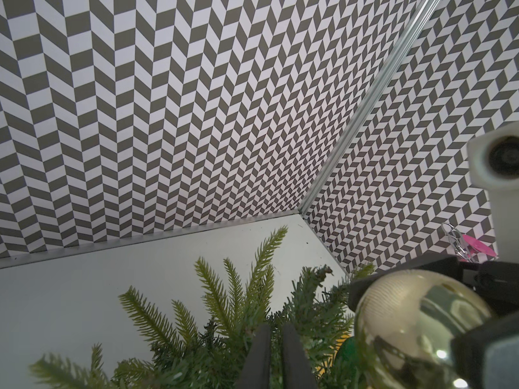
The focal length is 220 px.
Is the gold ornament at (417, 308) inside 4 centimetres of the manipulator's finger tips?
no
